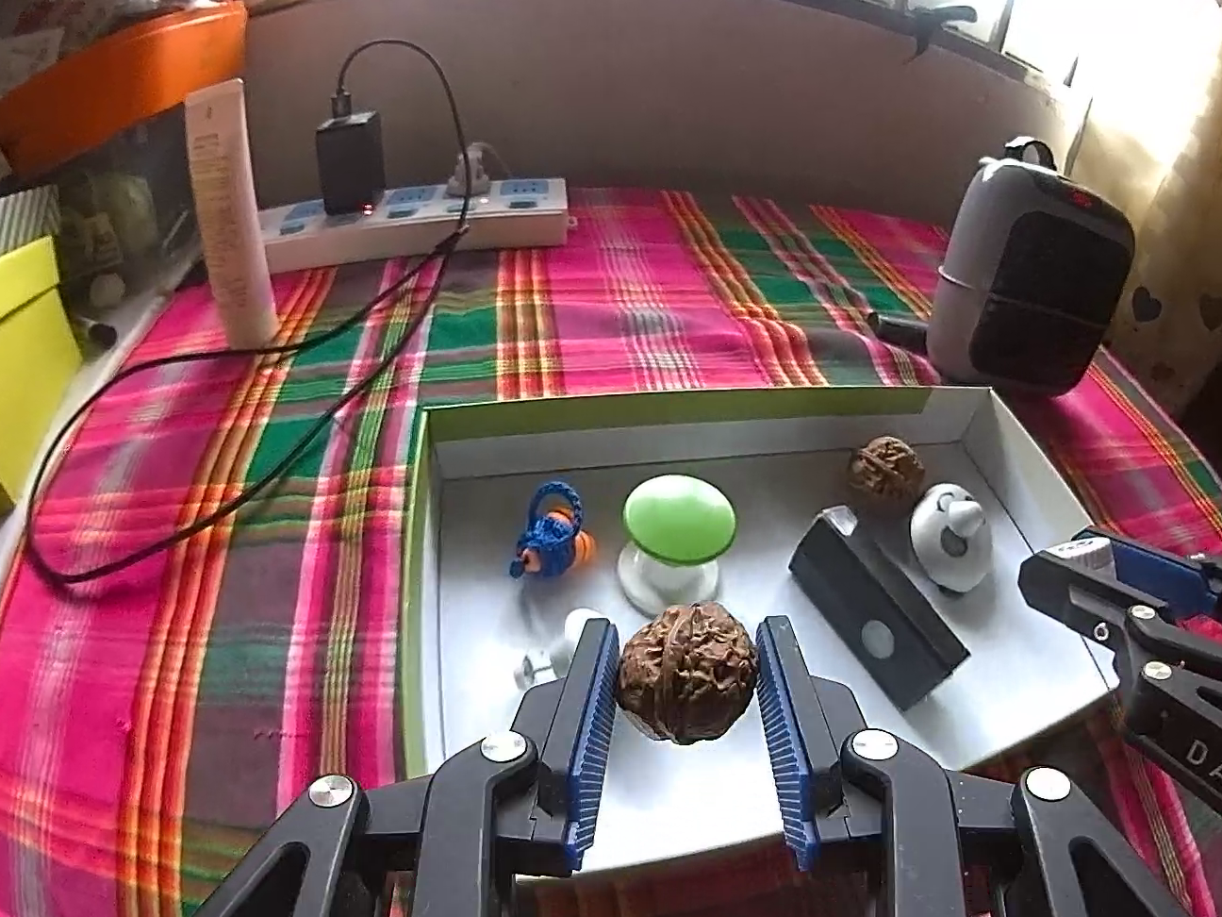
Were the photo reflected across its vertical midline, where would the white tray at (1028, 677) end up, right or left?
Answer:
left
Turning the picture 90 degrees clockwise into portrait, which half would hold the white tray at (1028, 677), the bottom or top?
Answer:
bottom
